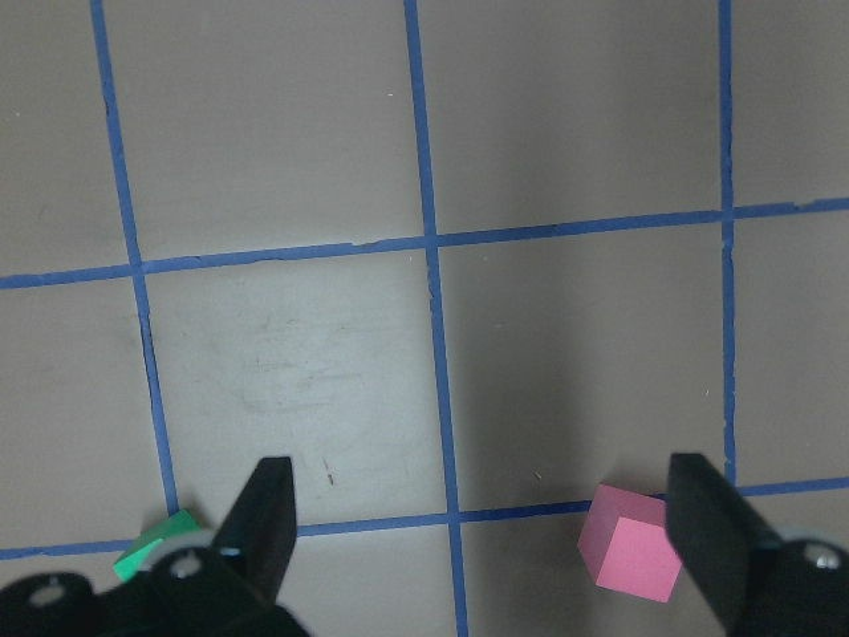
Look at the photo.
Question: how much further forward from the fingertips to the pink cube
Answer: 29.2 cm ahead.

Question: is the pink cube left of the jaws
Yes or no?
Answer: No.

Question: wrist view, how much up or down to line the jaws with the pink cube?
Answer: Move 20.8 cm down.

